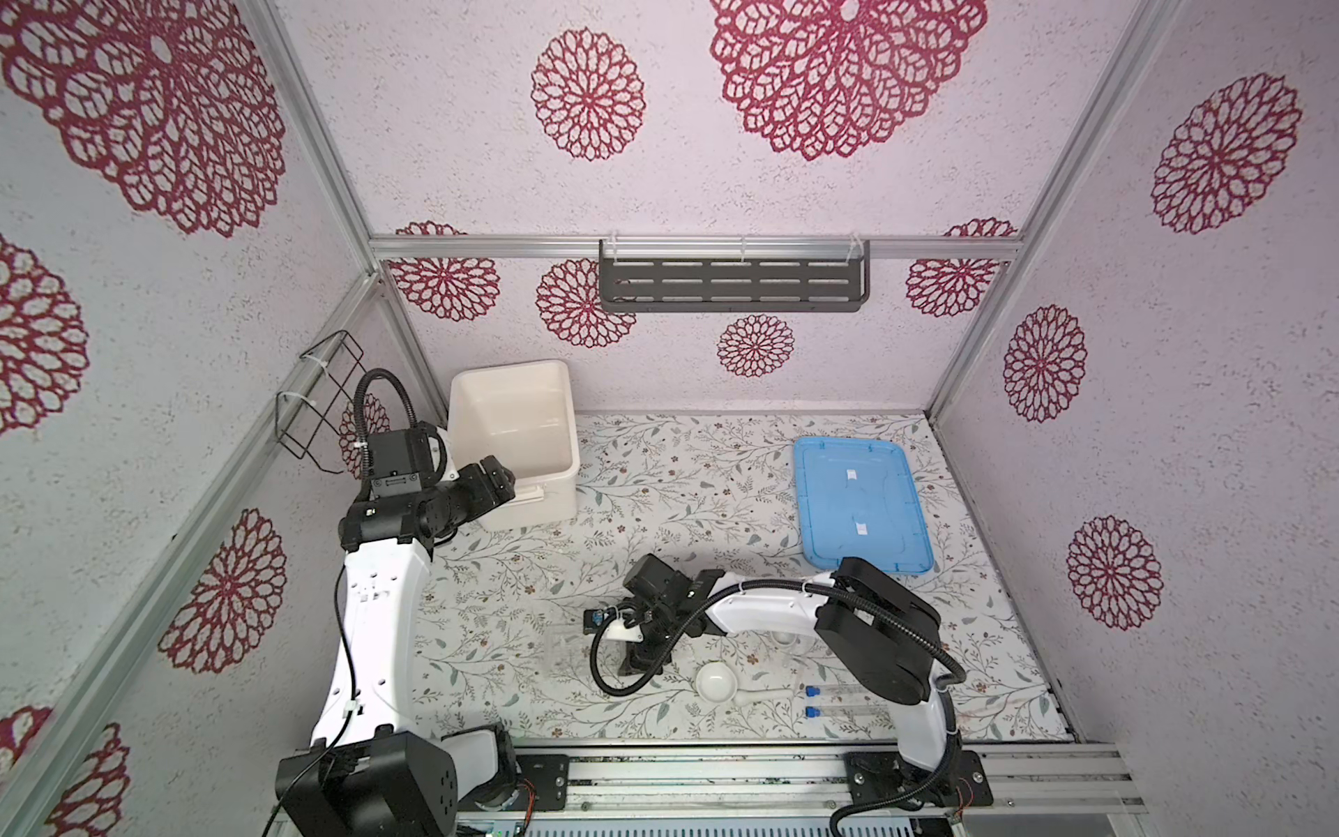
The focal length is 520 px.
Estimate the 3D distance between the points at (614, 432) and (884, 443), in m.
0.62
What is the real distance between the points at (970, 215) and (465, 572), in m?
1.13
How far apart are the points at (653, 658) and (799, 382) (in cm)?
73.7
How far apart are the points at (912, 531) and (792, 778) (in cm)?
51.3
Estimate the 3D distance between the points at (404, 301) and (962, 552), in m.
1.21
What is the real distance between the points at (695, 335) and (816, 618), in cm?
74.9
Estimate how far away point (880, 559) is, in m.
0.99
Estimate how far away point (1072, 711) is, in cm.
86.8
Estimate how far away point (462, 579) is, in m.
0.97
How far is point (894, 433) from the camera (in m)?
1.21
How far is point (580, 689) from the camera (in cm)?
84.2
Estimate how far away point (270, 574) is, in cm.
74.3
